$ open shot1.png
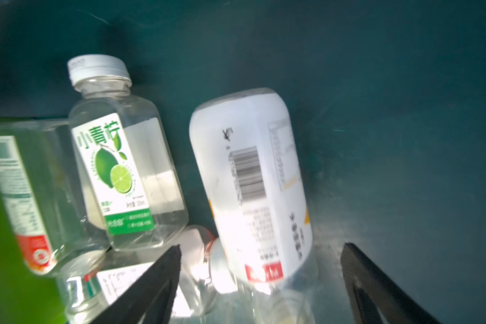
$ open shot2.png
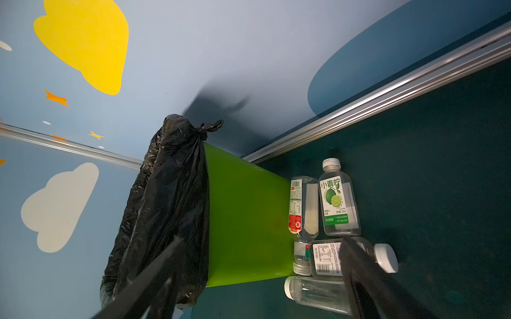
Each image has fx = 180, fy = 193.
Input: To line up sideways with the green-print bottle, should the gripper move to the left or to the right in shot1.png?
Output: Left.
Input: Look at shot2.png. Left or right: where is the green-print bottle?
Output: Right.
